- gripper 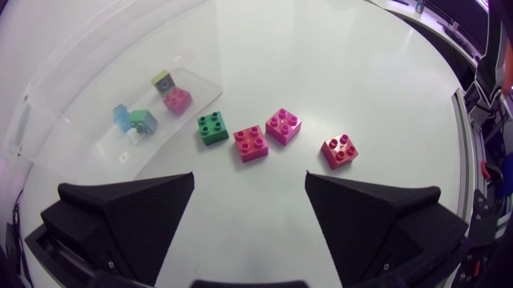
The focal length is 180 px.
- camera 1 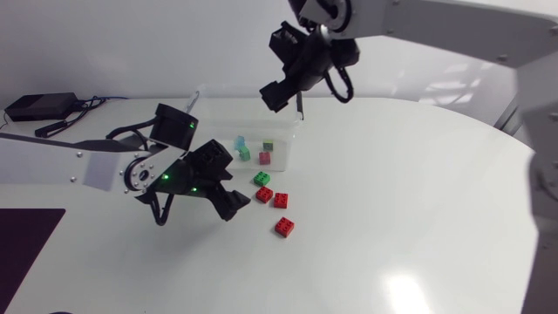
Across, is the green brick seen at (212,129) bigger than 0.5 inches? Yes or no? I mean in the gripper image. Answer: yes
